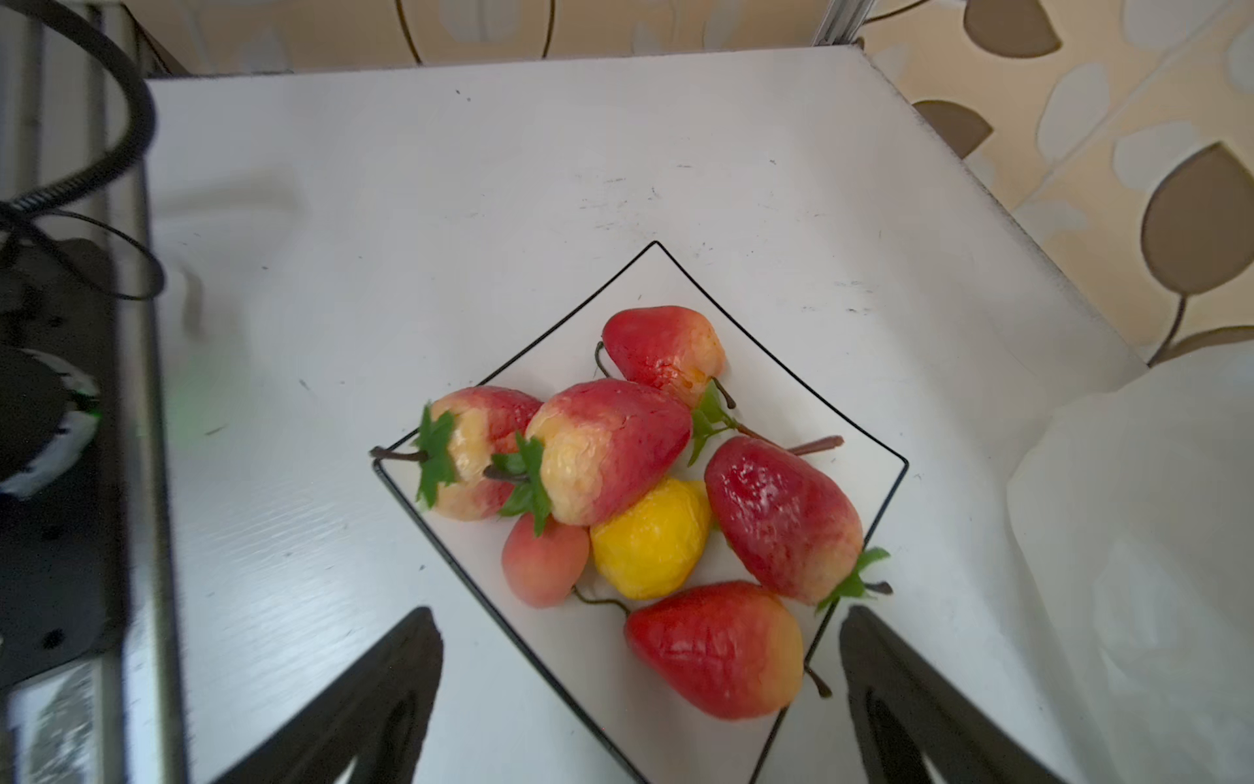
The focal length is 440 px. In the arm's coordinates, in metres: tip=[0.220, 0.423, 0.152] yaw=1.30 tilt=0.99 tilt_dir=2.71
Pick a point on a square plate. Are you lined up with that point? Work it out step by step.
Square plate: pixel (663, 739)
Going straight down, the gripper lands at: (568, 638)
Gap right in the image ≈ 0.046 m
Gap up in the image ≈ -0.038 m
Image right, in the arm's axes = (cos(yaw), sin(yaw)) = (cos(1.30), sin(1.30)) = (0.267, 0.964)
Image up, in the arm's axes = (-sin(yaw), cos(yaw)) = (-0.964, 0.267)
Move = gap right × image right + gap up × image up = 0.046 × (0.267, 0.964) + (-0.038) × (-0.964, 0.267) = (0.049, 0.034) m
Target = tip + move = (0.220, 0.423) + (0.049, 0.034) = (0.269, 0.457) m
Length of the move = √(0.049² + 0.034²) = 0.060 m
Lined up (within 0.02 m)? 0.060 ≥ 0.02, so no
